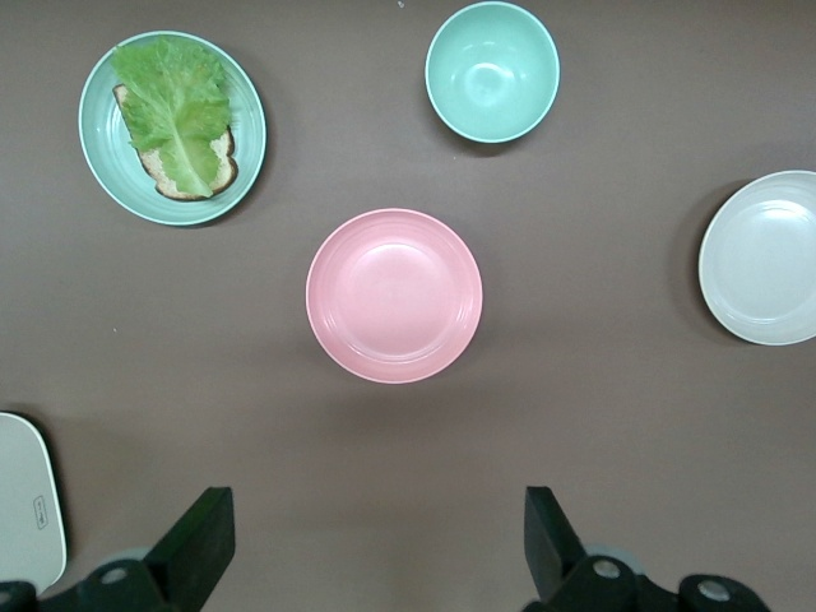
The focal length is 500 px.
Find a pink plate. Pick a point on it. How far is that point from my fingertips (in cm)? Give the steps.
Where the fingertips would meet: pixel (381, 498), depth ≈ 16.4 cm
Pink plate: pixel (393, 297), depth ≈ 57.6 cm
Forward = object depth - fingertip depth = 57.6 - 16.4 = 41.2 cm
Right of the fingertips ≈ -1.1 cm
Down from the fingertips ≈ -7.8 cm
Total distance = sqrt(forward^2 + right^2 + down^2) = sqrt(41.2^2 + (-1.1)^2 + (-7.8)^2) = 41.9 cm
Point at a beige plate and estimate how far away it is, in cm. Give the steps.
Location: (764, 259)
Edges: (756, 180), (756, 343)
Span in pixels = 343 - 180 = 163 px
Physical span ≈ 18.6 cm
Depth = focal length * physical span / span in pixels = 500 * 18.6 / 163 = 57.1 cm
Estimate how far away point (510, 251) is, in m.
0.572
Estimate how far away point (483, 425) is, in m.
0.602
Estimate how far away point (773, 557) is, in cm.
63.0
